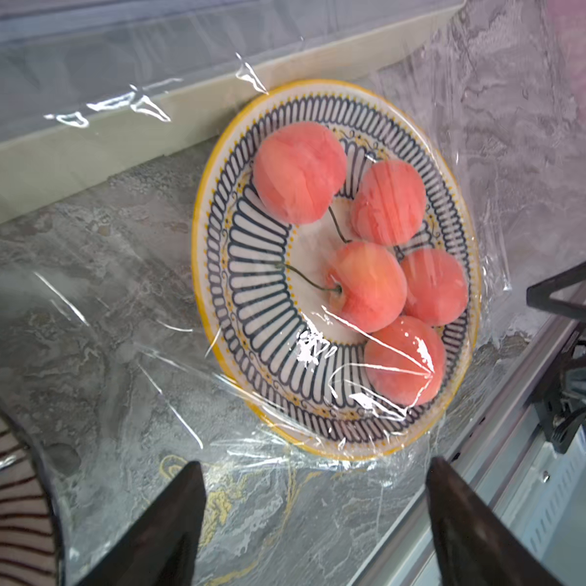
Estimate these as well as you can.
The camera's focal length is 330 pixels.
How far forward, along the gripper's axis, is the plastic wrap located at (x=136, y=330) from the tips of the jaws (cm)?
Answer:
7.2 cm.
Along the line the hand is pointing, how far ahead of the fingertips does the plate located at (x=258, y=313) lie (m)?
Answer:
Approx. 0.096 m.
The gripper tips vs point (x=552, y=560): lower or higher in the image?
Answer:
In the image, the gripper tips appear higher than point (x=552, y=560).
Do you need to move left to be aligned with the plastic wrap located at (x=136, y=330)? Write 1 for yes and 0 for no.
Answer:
1
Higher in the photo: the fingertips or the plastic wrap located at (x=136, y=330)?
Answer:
In the photo, the plastic wrap located at (x=136, y=330) appears higher than the fingertips.
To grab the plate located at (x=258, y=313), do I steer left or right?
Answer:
Pretty sure it's left.
